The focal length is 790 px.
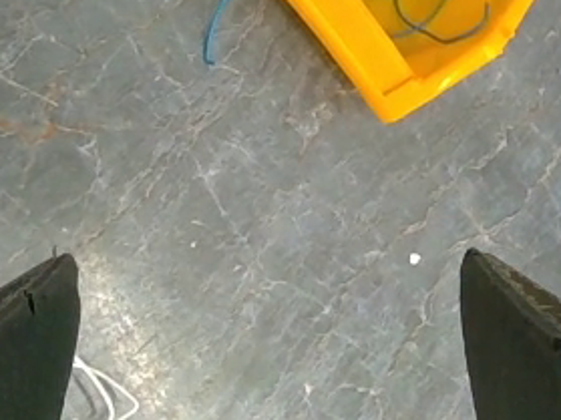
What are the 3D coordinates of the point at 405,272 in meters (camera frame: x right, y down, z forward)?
(0.070, 0.035, 0.447)

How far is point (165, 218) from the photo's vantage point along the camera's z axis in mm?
379

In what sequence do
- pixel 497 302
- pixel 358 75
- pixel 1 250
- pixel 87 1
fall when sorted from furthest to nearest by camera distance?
pixel 358 75
pixel 87 1
pixel 1 250
pixel 497 302

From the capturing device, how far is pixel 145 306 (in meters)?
0.370

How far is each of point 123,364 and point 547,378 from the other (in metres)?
0.286

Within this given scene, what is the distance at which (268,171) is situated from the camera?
0.409 m

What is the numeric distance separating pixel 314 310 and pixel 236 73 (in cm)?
13.0

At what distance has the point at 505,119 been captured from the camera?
19.61 inches

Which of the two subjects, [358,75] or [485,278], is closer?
[485,278]

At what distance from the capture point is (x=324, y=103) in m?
0.430

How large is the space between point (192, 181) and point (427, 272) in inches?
6.02

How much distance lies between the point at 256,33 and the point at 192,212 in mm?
103

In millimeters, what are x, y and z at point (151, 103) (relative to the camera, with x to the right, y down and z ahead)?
(-62, -52, 380)

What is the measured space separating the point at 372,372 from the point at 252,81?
169mm

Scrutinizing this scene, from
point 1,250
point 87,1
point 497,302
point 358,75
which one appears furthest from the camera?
point 358,75

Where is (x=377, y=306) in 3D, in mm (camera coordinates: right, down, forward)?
(53, 52, 435)

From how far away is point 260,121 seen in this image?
409 millimetres

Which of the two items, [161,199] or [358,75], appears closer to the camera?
[161,199]

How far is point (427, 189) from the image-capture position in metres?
0.460

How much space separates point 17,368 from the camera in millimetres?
113

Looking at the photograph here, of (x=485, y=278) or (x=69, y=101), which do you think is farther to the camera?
(x=69, y=101)

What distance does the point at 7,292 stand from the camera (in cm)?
12.2

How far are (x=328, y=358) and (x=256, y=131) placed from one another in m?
0.124
